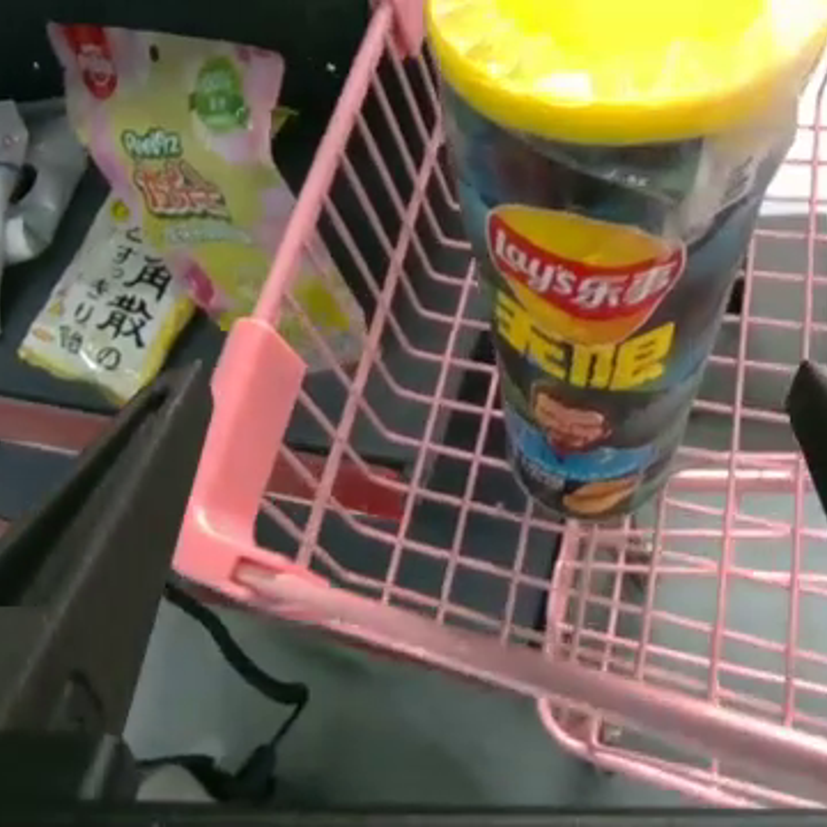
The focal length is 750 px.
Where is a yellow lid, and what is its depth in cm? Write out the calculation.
Location: (582, 70)
Endpoints: (442, 72), (807, 72)
Span in the image = 807 - 442 = 365 px
Actual span: about 5.6 cm
Depth = focal length * actual span / span in the image = 750 * 5.6 / 365 = 11.5 cm
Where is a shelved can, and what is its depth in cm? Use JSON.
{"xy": [621, 102], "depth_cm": 10.9}
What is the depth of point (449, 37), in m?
0.121
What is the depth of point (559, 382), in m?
0.194
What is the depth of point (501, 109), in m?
0.119
